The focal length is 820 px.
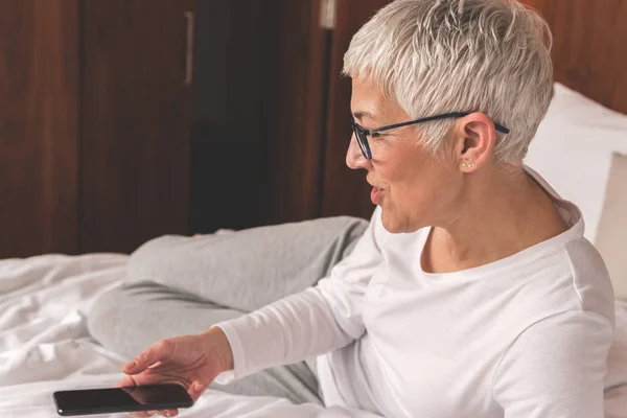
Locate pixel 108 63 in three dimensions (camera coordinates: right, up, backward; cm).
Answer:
(-66, 47, -263)

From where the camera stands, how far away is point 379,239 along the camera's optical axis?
4.11 ft

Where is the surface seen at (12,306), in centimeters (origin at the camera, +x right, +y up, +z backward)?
(-58, -19, -156)

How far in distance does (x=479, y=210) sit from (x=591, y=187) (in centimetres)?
52

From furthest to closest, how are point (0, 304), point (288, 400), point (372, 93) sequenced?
point (0, 304) → point (288, 400) → point (372, 93)

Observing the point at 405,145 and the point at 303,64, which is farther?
the point at 303,64

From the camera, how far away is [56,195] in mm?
2631

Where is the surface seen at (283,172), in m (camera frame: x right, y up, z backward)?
(-0.11, 0.13, -3.00)

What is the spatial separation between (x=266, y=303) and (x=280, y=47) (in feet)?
5.28

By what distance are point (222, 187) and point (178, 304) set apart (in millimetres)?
1971

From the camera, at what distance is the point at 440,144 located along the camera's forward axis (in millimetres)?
991

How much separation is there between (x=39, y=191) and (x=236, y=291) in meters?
1.29

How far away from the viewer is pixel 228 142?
340 cm

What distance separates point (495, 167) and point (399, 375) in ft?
1.08

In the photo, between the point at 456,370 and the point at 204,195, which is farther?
the point at 204,195

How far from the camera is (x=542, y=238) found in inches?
40.2

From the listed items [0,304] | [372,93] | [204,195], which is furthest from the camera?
[204,195]

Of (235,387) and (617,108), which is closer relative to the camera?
(235,387)

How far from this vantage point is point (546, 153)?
62.2 inches

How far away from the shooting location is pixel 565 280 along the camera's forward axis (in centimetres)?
96

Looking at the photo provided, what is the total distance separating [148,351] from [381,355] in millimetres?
335

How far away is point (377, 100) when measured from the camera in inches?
39.4

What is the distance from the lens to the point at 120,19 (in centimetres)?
263
